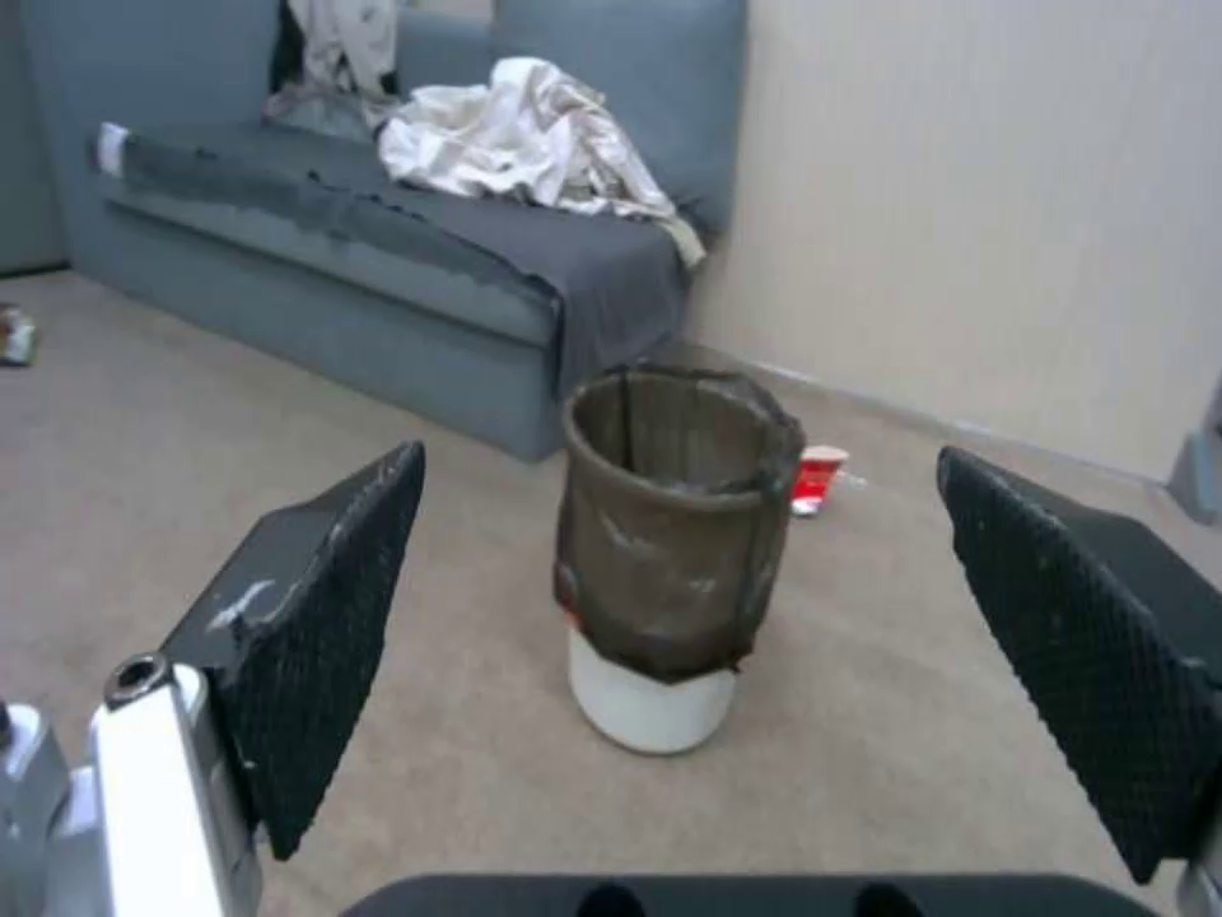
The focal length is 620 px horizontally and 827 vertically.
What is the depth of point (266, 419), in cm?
108.7
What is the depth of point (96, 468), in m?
0.903
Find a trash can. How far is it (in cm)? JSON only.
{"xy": [667, 548], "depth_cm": 53.7}
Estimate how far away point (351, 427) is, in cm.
110.9
